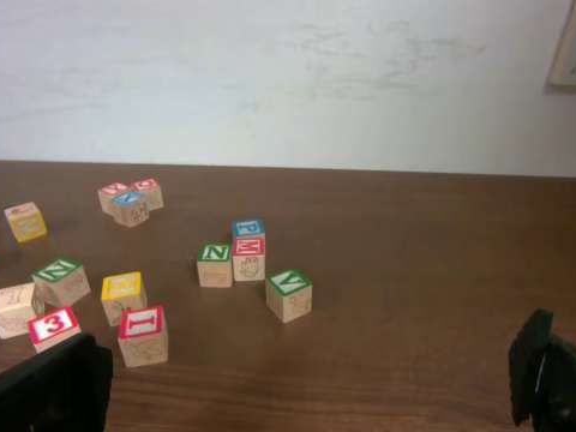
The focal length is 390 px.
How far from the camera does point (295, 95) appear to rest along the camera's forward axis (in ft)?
1.861

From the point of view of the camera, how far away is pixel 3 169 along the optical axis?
0.612m

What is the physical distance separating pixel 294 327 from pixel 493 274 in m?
0.217

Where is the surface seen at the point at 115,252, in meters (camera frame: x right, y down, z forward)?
(-0.186, 0.040, 0.421)

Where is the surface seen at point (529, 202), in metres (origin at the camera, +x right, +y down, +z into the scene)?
(0.335, -0.019, 0.533)

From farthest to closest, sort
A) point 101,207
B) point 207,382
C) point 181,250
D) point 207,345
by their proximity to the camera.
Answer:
1. point 101,207
2. point 181,250
3. point 207,345
4. point 207,382

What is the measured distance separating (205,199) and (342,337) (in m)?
0.287

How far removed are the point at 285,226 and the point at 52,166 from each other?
0.419 m

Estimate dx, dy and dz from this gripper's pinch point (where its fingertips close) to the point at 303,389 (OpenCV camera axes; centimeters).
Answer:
(1.0, 9.0, 18.3)

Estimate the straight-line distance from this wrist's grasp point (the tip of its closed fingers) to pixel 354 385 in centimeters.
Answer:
21.1

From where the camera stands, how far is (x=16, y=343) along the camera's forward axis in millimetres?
312

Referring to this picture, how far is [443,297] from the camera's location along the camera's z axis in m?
0.363

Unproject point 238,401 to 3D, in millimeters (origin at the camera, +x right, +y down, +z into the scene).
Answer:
(-34, 129, 270)

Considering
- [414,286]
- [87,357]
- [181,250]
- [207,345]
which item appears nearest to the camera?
[87,357]

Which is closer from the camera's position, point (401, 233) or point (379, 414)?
point (379, 414)

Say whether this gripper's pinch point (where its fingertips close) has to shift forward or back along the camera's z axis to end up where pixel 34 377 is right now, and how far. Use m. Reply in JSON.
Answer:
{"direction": "back", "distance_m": 0.026}

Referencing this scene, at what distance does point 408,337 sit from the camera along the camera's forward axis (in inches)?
12.60

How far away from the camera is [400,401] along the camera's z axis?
0.270 m

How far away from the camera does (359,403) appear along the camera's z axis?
26.8cm

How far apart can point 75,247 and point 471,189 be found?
52.6 cm

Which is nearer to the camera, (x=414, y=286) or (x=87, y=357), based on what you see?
(x=87, y=357)

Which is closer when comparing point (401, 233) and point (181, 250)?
point (181, 250)

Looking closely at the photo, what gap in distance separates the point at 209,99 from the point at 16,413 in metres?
0.557

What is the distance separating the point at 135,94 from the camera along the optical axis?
579 mm

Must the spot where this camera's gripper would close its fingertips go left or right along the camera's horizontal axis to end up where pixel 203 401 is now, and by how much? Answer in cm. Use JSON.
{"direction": "left", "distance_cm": 5.9}

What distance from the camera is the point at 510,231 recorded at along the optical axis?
46.7 centimetres

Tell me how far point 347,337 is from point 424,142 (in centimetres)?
38.0
